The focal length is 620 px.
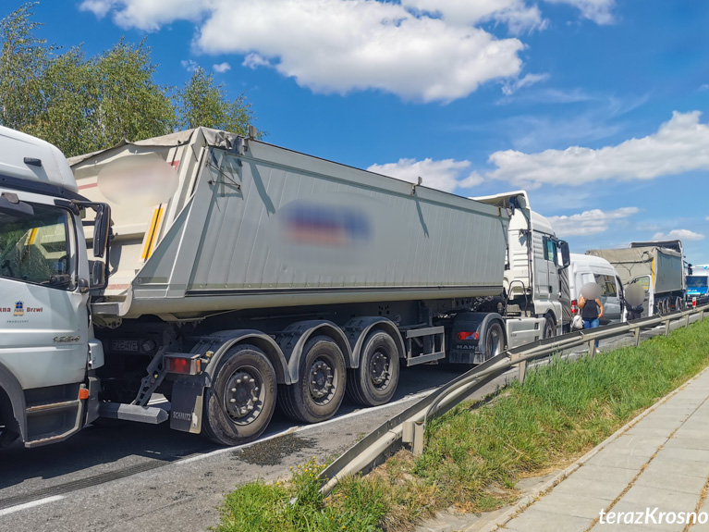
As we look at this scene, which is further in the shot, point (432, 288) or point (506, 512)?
point (432, 288)

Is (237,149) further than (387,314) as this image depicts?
No

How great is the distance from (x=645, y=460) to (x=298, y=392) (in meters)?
3.58

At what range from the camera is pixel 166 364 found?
601cm

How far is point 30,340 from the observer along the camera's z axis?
496 centimetres

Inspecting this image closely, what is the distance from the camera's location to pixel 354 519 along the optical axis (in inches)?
145

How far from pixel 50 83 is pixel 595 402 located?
1326 cm

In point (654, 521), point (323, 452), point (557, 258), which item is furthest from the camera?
point (557, 258)

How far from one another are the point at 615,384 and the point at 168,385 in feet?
17.9

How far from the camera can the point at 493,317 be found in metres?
11.4

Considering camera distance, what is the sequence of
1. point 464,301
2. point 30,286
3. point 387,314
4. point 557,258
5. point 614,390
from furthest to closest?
point 557,258, point 464,301, point 387,314, point 614,390, point 30,286

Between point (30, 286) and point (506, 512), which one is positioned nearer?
point (506, 512)

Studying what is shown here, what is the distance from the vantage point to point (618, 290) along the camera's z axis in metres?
19.3

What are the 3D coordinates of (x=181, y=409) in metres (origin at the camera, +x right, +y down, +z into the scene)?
(-1.65, 1.37, 5.84)

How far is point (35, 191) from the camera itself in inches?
205

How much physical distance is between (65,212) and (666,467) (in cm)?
549

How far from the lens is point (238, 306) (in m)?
6.50

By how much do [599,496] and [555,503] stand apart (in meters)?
0.36

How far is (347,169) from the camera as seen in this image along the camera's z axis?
796 cm

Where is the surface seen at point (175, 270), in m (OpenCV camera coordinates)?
(-1.68, 0.04, 5.73)

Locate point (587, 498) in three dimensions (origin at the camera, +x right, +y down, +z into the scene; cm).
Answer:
(161, 161, 431)

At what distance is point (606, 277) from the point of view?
1892 centimetres

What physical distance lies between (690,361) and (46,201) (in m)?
10.4
